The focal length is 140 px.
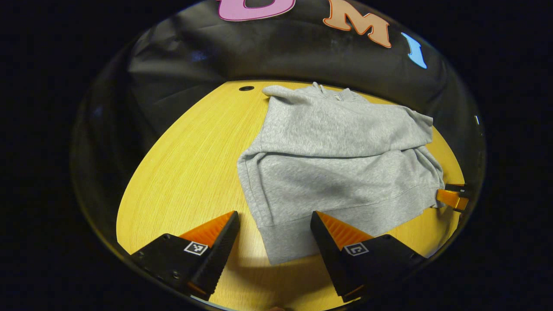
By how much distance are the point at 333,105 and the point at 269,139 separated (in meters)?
0.132

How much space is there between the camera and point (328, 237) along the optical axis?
0.279 feet

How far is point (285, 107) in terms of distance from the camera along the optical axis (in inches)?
9.66

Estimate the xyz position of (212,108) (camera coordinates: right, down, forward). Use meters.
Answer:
(-0.176, -0.147, 0.330)

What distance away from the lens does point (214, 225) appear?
0.103 metres

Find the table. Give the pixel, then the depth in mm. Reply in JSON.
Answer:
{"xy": [181, 173], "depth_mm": 183}

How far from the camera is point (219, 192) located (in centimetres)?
16.5

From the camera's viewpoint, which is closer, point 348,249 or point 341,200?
point 348,249

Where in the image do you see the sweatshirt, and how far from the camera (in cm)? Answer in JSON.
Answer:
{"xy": [337, 173], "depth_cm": 17.1}

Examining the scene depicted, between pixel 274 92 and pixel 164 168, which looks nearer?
pixel 164 168

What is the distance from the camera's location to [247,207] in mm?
152

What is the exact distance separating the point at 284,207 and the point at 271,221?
24 millimetres

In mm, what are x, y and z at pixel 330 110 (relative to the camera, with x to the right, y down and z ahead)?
(87, -82, 201)

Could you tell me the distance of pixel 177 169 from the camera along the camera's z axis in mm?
189

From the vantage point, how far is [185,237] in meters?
0.072

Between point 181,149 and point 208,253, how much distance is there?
0.229 meters

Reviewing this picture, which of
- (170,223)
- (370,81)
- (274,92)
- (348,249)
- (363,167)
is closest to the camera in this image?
(348,249)

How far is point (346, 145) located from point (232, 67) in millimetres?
516

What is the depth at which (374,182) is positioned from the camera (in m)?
0.153
